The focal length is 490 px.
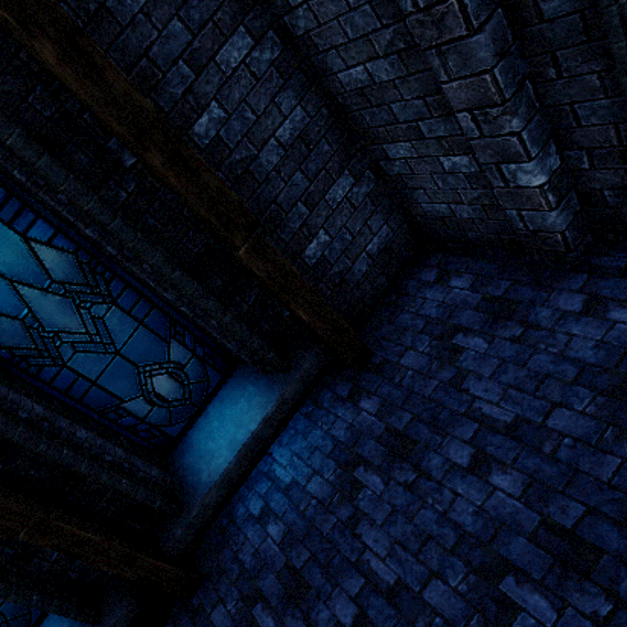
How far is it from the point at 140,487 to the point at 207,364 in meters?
1.41

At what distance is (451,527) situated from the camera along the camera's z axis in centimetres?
349

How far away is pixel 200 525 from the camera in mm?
4381

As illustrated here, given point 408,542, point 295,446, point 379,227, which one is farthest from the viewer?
point 379,227

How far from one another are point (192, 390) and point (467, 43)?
3.64 metres

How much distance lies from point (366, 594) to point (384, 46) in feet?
13.1

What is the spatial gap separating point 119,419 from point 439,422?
2977mm

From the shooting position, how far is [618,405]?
341cm

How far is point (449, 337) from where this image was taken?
464cm

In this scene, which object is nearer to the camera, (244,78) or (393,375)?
(244,78)

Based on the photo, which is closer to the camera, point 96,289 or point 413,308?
point 96,289

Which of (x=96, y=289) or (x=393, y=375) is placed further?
(x=393, y=375)

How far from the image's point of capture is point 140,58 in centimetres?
372

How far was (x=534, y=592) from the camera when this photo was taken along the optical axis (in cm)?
295

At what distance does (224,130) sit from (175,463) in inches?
126

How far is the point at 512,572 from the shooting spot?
3090mm

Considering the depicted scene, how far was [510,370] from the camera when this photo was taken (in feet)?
13.3

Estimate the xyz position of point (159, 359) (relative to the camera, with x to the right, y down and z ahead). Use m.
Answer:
(-1.53, 0.47, 4.64)

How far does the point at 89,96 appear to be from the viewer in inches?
126

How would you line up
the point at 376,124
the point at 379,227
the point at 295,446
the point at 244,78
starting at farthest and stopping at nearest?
the point at 379,227, the point at 295,446, the point at 376,124, the point at 244,78

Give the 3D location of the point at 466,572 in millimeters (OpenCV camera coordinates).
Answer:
(1029, 1771, 3236)

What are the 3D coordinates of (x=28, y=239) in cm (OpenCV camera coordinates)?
(-232, -59, 383)

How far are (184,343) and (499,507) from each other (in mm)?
3105
